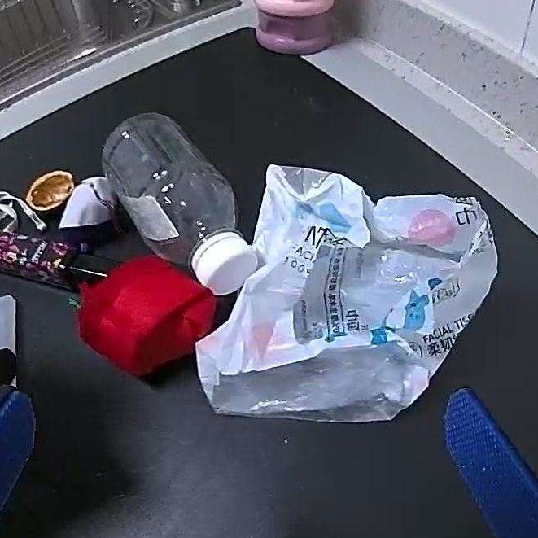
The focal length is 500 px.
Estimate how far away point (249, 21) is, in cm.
48.6
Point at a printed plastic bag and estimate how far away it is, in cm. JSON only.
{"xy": [360, 299], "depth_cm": 23.6}
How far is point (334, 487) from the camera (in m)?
0.218
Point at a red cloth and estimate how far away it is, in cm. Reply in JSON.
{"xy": [147, 313], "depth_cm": 23.4}
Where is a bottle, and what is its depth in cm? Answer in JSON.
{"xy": [175, 196], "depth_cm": 27.6}
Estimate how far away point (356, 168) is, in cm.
34.0
